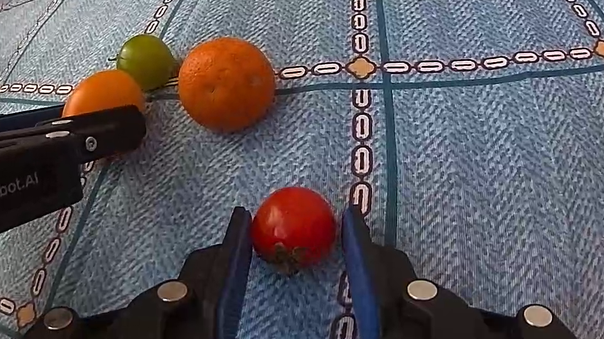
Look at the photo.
The red tomato at <293, 227> has a width of 0.025 m.
The camera sees the red tomato at <293, 227> at a depth of 0.109 m.
